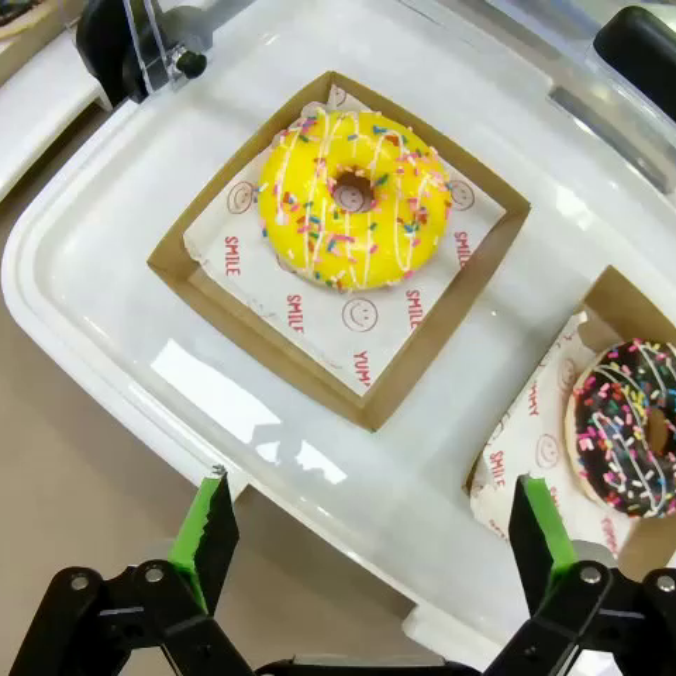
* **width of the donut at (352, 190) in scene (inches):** 3.6
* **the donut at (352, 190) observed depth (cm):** 24.7
